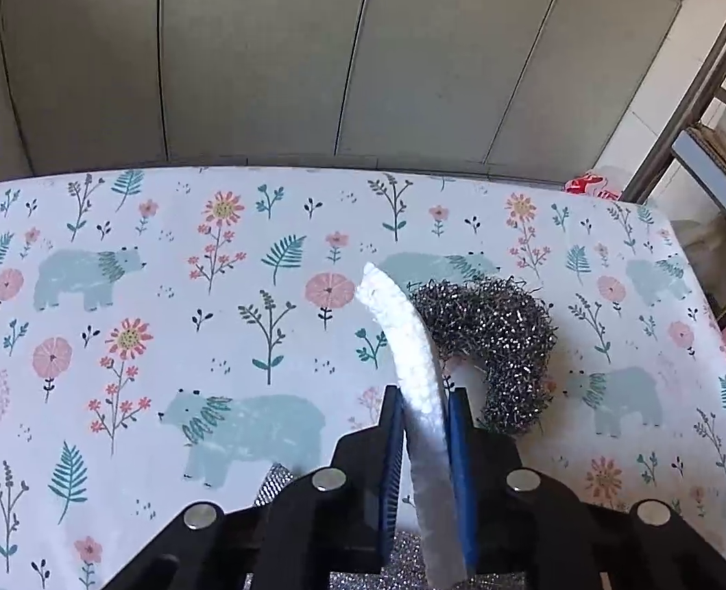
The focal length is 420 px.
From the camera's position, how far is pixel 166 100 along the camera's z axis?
0.749m

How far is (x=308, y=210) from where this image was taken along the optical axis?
0.219m

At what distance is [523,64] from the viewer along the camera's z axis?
2.664 feet

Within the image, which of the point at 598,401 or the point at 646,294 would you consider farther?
the point at 646,294

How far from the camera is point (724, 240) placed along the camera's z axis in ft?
1.614

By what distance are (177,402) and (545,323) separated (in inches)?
5.98

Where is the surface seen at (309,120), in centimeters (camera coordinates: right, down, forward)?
(-12.7, -37.9, 87.2)

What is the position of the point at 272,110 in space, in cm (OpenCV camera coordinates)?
(-20.3, -38.9, 83.1)

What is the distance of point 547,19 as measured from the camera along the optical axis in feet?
2.350

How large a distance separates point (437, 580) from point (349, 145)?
951 millimetres

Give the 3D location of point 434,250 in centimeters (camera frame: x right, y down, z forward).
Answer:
(3.8, -2.4, 22.2)

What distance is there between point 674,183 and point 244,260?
1.038m

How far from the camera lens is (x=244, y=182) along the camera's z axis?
0.218m

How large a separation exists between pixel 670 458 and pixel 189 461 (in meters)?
0.223

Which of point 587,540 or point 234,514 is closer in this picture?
point 587,540

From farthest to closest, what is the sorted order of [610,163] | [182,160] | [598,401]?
[610,163], [182,160], [598,401]

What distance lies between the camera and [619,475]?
6.18 inches

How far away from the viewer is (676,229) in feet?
1.668

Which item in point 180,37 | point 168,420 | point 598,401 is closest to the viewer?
point 168,420

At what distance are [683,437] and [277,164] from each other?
3.110ft

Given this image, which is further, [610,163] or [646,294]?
[610,163]

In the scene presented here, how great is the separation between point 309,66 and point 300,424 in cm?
79.7

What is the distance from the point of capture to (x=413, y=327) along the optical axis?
0.412 ft
